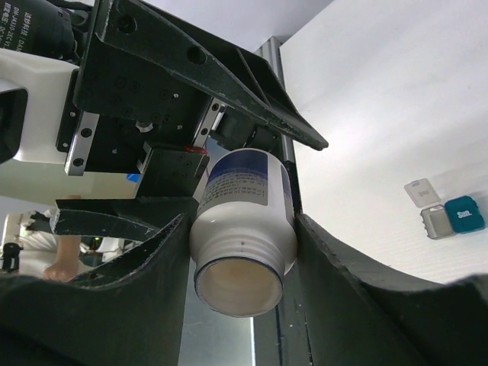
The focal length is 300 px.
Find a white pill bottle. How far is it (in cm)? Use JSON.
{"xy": [242, 238], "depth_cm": 11.5}
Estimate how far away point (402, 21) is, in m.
0.491
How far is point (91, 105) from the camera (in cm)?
15.6
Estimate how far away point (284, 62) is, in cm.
71.0
